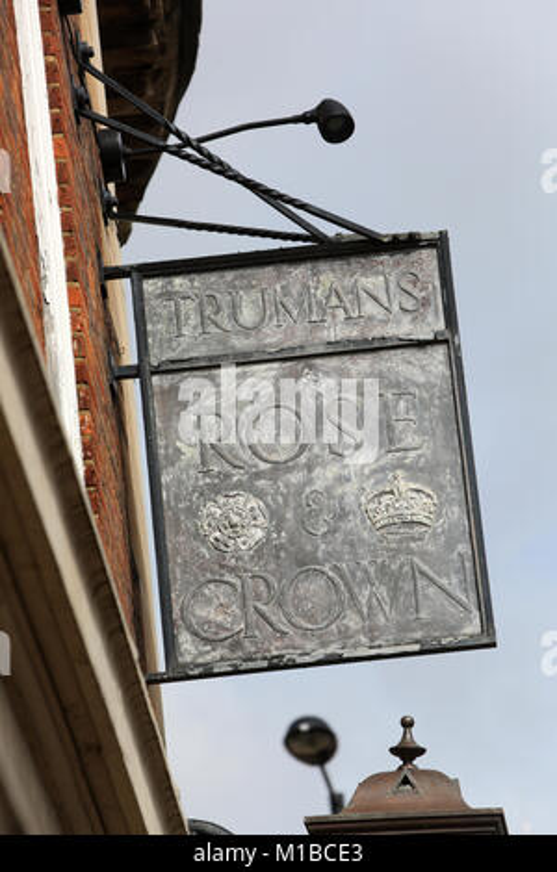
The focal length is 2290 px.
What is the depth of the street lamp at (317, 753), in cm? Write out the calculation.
Opposite edges: (288, 725), (344, 804)
Real span ≈ 25.7 cm
Span in pixels = √((344 − 288)² + (804 − 725)²) = 97 px
Distance = focal length × real span ÷ span in pixels = 2290 × 25.7 ÷ 97 = 606.7 cm
